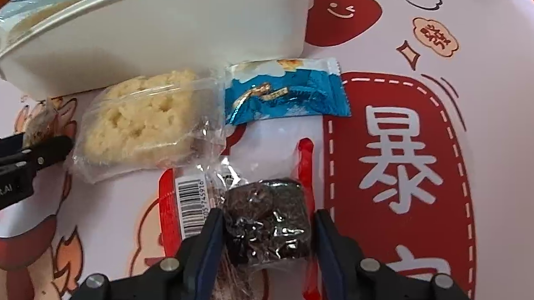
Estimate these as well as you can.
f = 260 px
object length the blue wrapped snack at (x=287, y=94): 72 mm
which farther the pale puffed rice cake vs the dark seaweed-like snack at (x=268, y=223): the pale puffed rice cake
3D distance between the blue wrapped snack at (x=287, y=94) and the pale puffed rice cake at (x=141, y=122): 84 mm
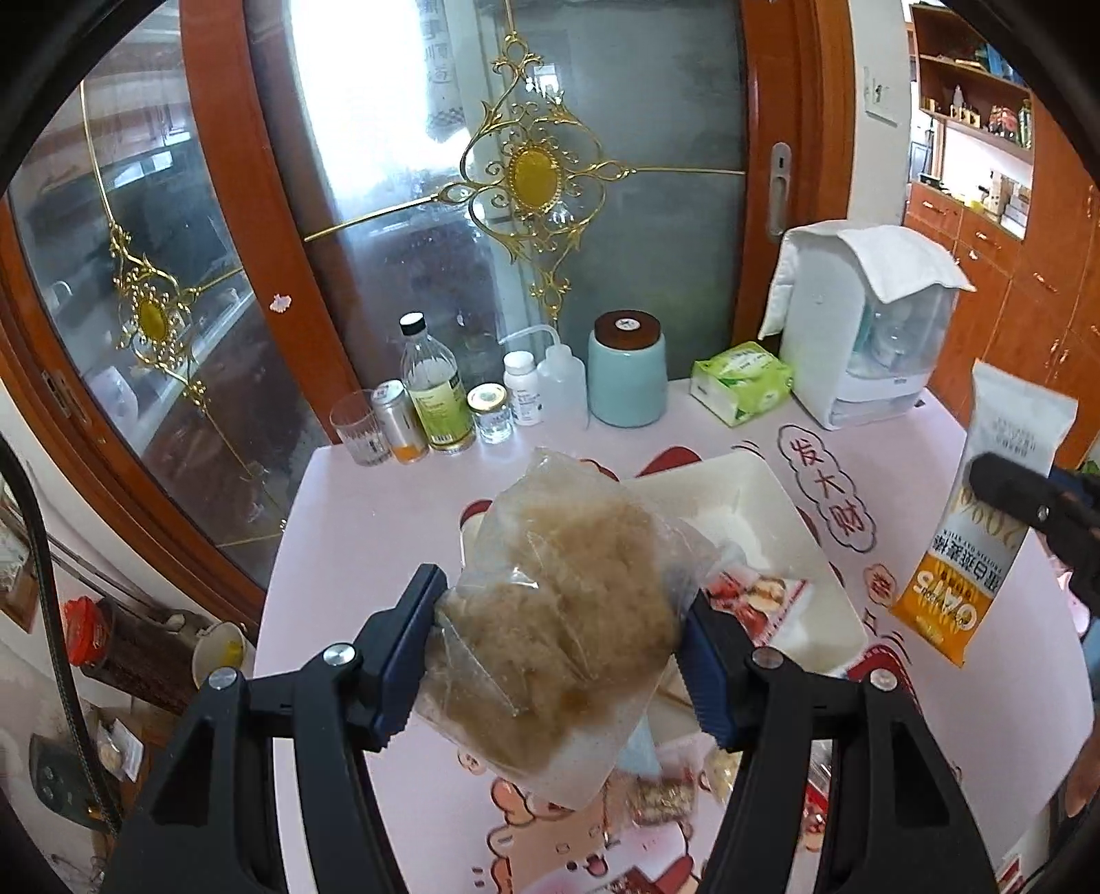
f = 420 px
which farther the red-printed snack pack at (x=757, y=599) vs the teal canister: the teal canister
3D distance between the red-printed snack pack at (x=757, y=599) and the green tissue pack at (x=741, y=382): 318 mm
